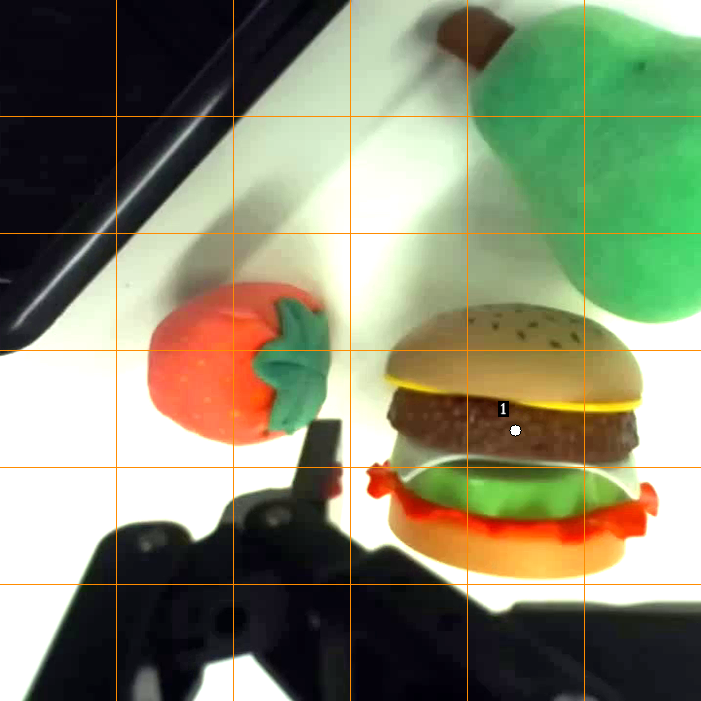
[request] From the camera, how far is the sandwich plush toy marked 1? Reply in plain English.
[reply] About 15.7 cm from the camera.
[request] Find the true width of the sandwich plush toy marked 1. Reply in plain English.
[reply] That'd be about 5.6 cm.
